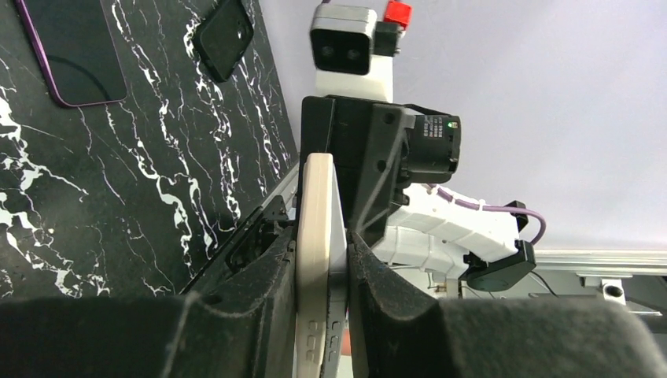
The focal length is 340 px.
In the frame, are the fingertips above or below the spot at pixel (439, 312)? above
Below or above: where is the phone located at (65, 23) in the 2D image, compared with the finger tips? above
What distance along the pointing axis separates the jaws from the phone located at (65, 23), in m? ~0.213 meters
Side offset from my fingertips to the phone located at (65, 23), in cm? 22.2 centimeters left
